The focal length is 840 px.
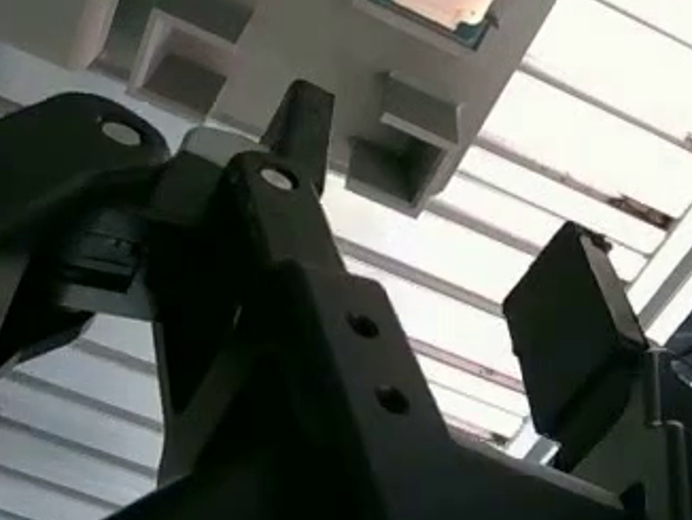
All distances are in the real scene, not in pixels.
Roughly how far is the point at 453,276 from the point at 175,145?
14.7 cm

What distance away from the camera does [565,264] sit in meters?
0.143

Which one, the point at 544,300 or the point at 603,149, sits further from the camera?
the point at 603,149

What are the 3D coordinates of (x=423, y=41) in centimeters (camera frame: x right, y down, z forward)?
(3.2, -9.0, 34.1)

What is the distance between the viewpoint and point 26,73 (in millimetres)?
370

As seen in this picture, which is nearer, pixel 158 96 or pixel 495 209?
pixel 158 96

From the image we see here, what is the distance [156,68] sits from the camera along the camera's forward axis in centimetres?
33.6

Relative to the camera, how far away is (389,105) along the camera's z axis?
32.9cm

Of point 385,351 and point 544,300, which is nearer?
point 385,351

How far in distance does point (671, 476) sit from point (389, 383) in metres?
0.034

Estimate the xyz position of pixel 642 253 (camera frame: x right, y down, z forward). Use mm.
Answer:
(143, -3, 401)

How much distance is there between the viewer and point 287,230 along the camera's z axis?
0.101 metres

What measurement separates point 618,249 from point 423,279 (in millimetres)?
95

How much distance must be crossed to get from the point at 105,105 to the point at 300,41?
0.247m

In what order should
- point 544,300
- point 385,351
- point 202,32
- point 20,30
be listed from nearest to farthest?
point 385,351, point 544,300, point 20,30, point 202,32

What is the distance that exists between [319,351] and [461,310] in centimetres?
35.0

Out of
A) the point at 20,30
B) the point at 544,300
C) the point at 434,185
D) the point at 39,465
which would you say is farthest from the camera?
the point at 39,465

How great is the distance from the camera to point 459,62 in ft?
1.134

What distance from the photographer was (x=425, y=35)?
0.329 m

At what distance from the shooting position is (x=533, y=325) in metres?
0.143

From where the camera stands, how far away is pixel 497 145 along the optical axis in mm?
373

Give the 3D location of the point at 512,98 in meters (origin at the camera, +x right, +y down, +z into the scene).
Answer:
(0.072, -0.070, 0.359)

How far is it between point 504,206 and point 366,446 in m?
0.330
